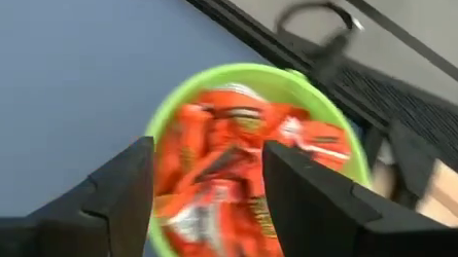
Please check if the fingers are aligned to the green basket @ (282,85) within 3 centimeters.
No
how far in front of the tool tip is the green basket @ (282,85), along the approach
Use a full sentence.
The gripper's remaining advance to be level with the green basket @ (282,85) is 12.7 centimeters.
